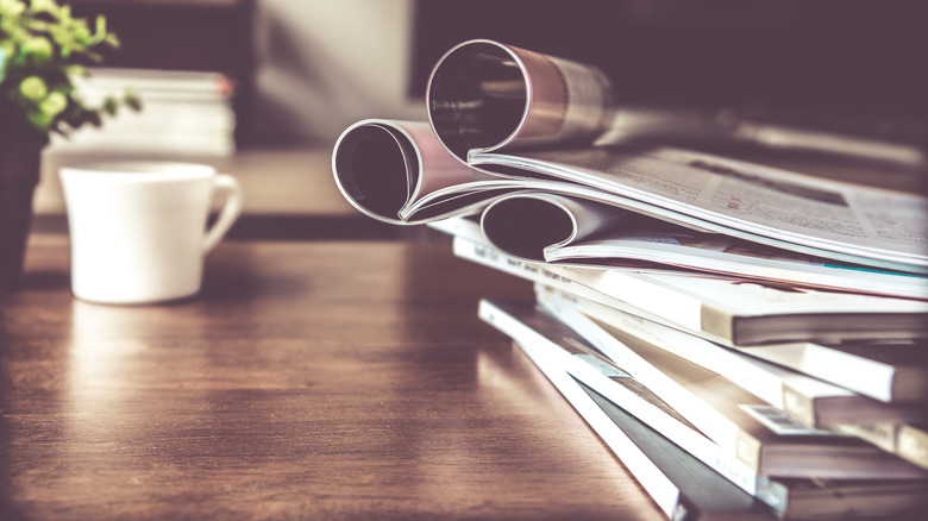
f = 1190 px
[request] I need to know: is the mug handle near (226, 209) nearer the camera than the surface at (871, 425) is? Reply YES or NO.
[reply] NO
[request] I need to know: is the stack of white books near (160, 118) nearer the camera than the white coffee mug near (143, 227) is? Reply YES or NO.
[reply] NO
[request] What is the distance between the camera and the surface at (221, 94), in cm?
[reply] 147.8 cm
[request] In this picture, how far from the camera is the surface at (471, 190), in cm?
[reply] 57.2 cm
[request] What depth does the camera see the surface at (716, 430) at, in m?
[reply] 0.487 m
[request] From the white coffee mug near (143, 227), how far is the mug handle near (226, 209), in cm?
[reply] 7.9 cm
